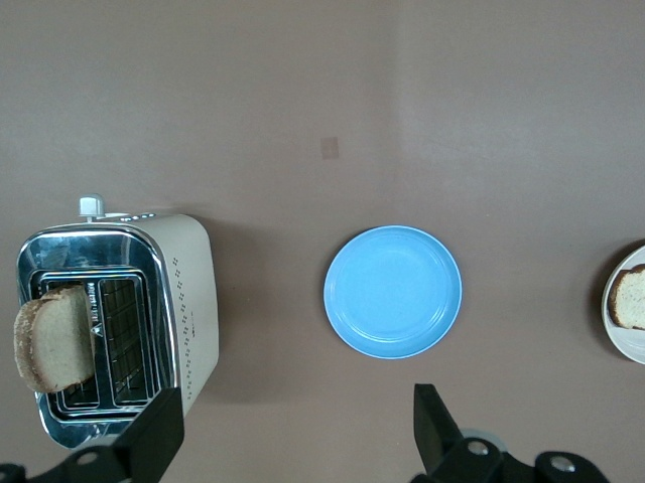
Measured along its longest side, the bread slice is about 9.8 cm.
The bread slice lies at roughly 37.1 cm from the camera.
